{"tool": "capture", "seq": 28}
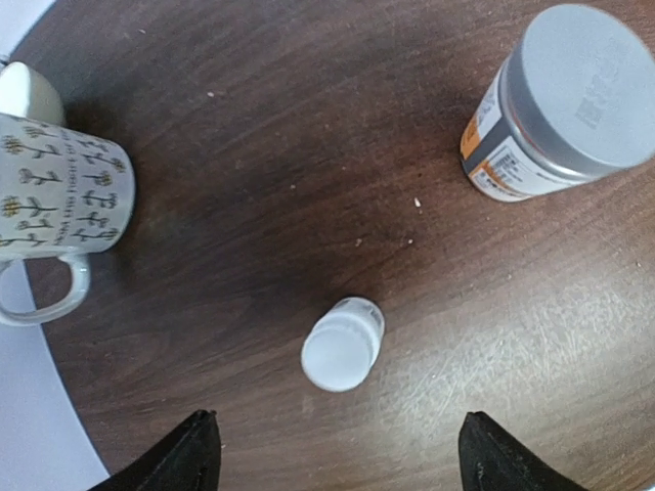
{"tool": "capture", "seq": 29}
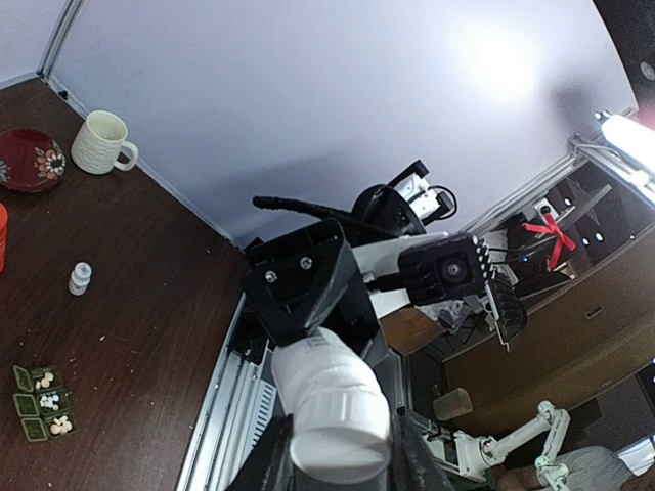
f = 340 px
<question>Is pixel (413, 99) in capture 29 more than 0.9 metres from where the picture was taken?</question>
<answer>No.</answer>
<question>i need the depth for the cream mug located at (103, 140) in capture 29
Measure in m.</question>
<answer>0.496</answer>
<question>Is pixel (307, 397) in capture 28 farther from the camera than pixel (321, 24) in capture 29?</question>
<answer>No.</answer>
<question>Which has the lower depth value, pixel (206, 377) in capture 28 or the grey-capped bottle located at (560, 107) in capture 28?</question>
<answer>grey-capped bottle located at (560, 107) in capture 28</answer>
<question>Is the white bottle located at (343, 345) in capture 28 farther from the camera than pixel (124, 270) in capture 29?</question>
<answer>No.</answer>
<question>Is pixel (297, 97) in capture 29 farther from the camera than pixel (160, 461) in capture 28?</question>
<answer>Yes.</answer>
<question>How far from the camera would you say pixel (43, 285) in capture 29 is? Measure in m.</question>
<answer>0.372</answer>
